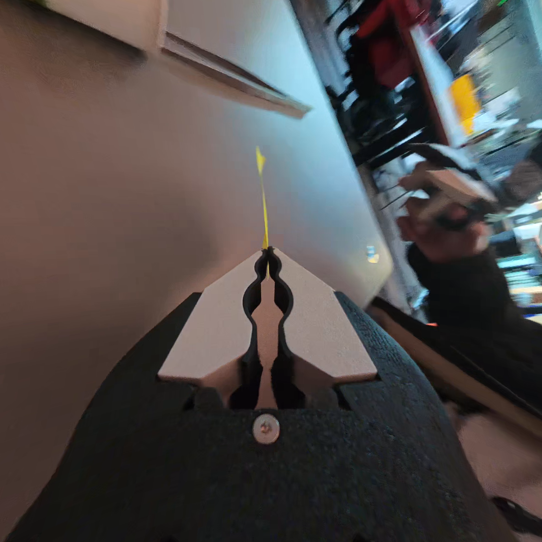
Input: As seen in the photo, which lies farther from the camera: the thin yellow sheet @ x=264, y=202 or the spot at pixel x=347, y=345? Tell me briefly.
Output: I'd go with the thin yellow sheet @ x=264, y=202.
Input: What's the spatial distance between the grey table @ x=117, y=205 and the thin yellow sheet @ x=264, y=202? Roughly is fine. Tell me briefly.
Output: Straight line: 16 cm.
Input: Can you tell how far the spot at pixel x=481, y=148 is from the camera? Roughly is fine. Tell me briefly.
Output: Around 192 cm.
